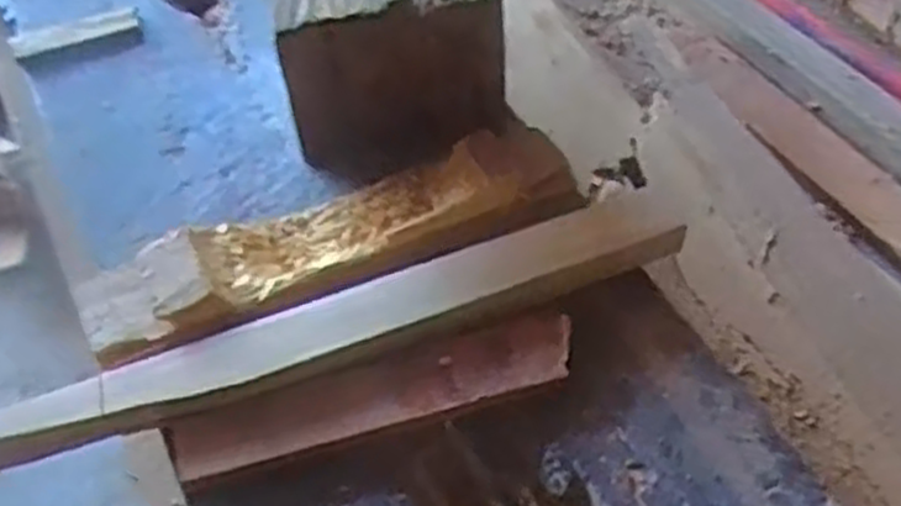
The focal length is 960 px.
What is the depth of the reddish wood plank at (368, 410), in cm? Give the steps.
Endpoints: (173, 463), (570, 337)
Physical size ~ 29.9 cm
Size in the image = sqrt((570 - 173)**2 + (463 - 337)**2) = 417 px
Depth = focal length * physical size / size in the image = 960 * 29.9 / 417 = 68.8 cm
